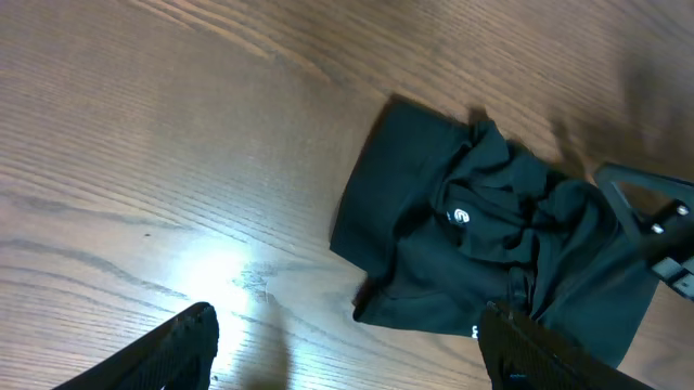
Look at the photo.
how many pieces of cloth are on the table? There's one piece of cloth.
Estimate the distance from the camera to the spot at (426, 365). 410 mm.
How do the spot at (502, 132) and the spot at (29, 115) compare, which is closer to the camera? The spot at (29, 115).
farther from camera: the spot at (209, 326) or the point located at (489, 249)? The point located at (489, 249).
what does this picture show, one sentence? A view down at a rumpled dark cloth on a wooden surface, with dark robot or gripper parts at the edges.
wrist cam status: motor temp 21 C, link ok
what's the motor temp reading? 21 C
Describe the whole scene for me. A crumpled dark cloth lies on a wood-grain tabletop, with a small white mark near its middle. Dark gripper parts show along the bottom edge, and a dark metal-looking part with round fittings comes in from the right. There's a bright glare on the table at the lower left.
